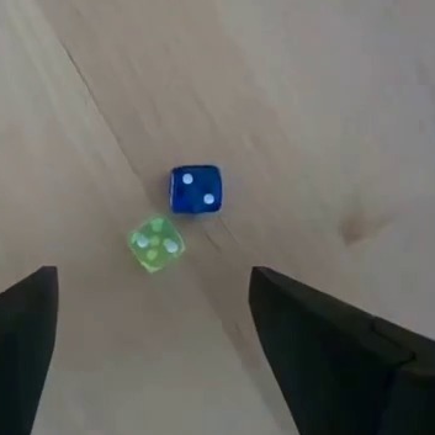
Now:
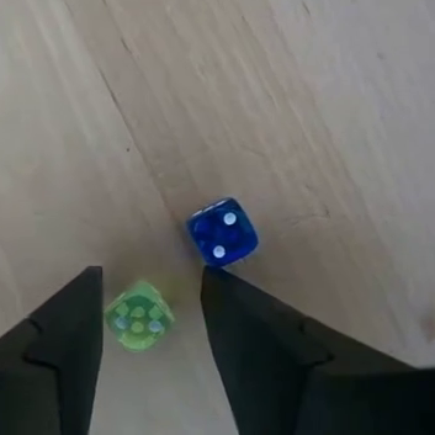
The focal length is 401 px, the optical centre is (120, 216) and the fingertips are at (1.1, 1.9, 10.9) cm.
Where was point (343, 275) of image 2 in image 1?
[275, 201]
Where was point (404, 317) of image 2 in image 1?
[329, 232]
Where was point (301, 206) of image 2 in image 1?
[236, 146]
